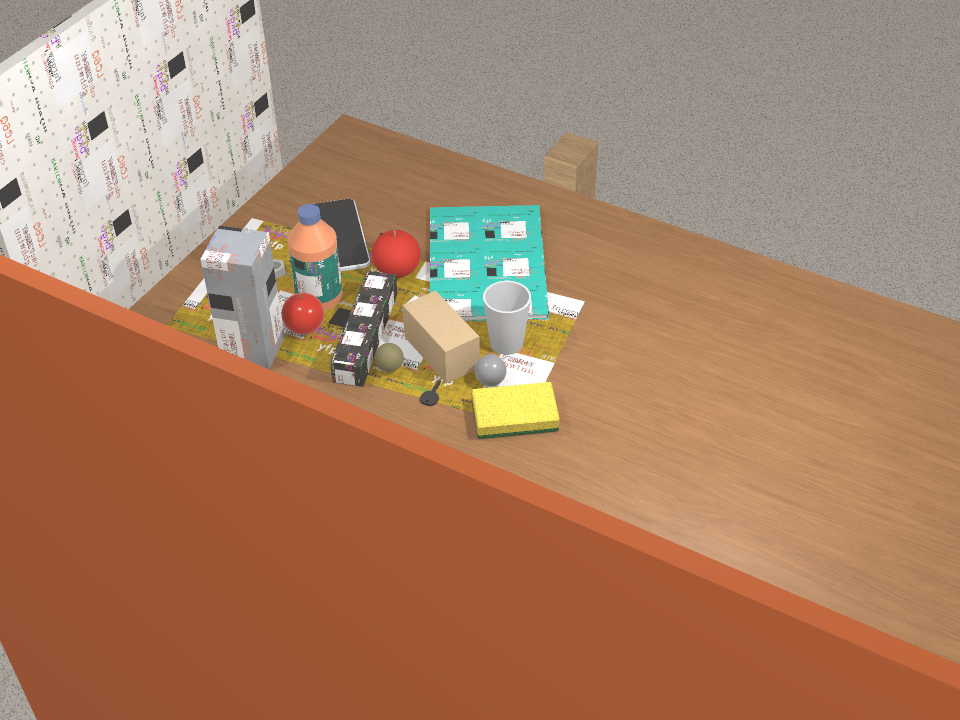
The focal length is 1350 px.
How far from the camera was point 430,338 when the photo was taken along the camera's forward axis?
1.81 metres

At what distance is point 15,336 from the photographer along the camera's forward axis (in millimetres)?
1340

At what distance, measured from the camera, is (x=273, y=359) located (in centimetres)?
186.4

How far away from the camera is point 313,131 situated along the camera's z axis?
3.85m

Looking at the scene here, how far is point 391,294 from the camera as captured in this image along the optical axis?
1.92 m

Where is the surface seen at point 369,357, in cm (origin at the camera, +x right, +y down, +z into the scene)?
(-15.0, -0.3, 184.0)

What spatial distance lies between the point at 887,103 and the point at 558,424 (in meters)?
2.56

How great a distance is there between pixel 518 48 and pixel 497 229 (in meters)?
2.24

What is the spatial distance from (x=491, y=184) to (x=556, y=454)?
571 millimetres

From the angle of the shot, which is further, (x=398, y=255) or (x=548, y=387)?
(x=398, y=255)

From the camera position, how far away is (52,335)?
4.266ft

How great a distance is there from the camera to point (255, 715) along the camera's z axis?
5.420 ft

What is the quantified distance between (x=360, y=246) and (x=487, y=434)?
1.387 feet

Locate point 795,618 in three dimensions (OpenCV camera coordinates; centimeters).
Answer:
(23.2, 19.0, 99.6)

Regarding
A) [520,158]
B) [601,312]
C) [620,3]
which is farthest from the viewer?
[620,3]

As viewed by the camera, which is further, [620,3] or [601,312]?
[620,3]

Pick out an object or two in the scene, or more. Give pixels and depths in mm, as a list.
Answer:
- box (364, 329): 1851 mm

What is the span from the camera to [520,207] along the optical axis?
2.08m
